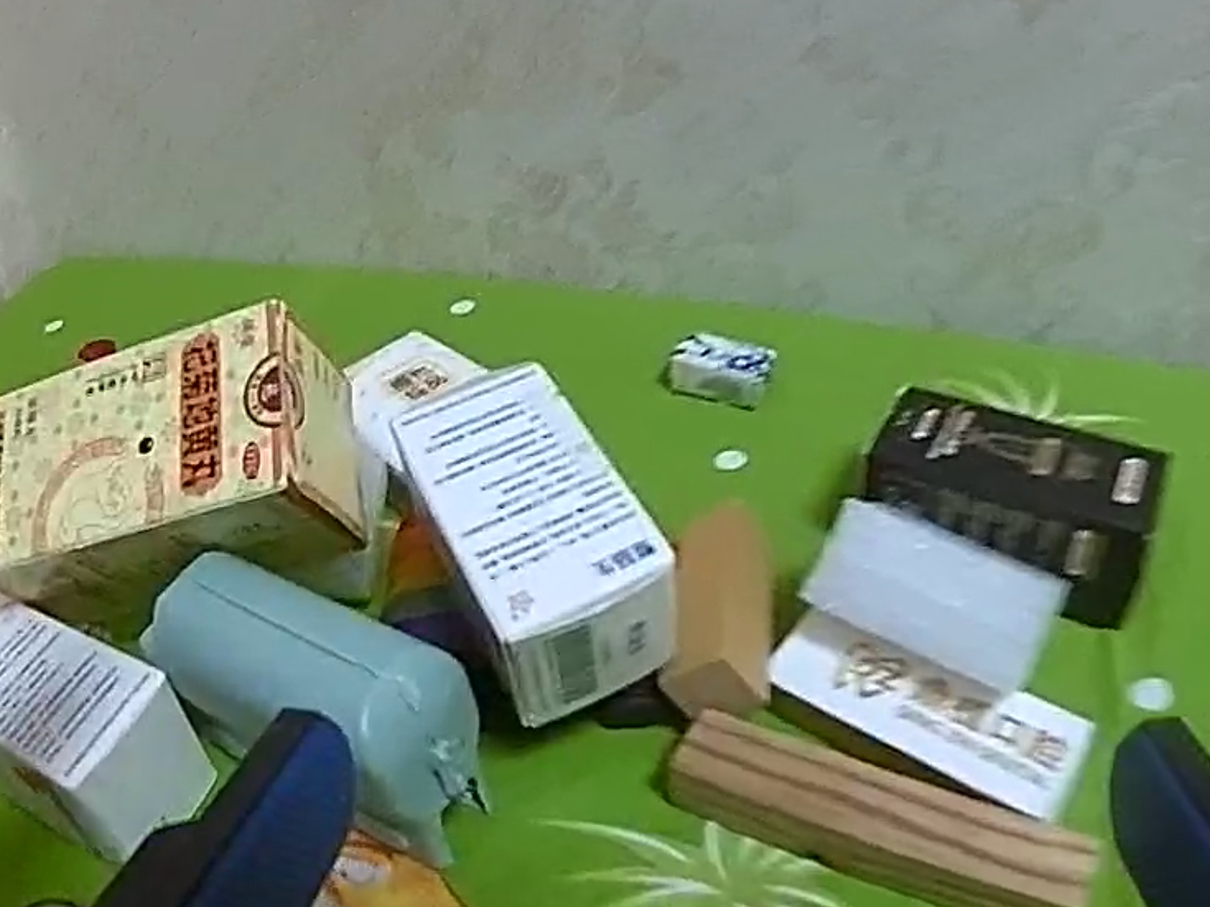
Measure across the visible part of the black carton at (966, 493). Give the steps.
True span ≈ 7.9 cm
Edge pixels: (867, 465), (1146, 545)
Span in pixels = √((1146 - 867)² + (545 - 465)²) = 290 px
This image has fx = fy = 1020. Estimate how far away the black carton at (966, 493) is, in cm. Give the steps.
Distance from the camera = focal length × true span / span in pixels = 1020 × 7.9 / 290 = 27.8 cm
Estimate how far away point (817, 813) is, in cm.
21.1
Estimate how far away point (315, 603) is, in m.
0.207
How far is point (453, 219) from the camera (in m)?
0.419
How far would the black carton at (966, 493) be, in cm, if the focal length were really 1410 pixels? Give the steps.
Distance from the camera = focal length × true span / span in pixels = 1410 × 7.9 / 290 = 38.4 cm
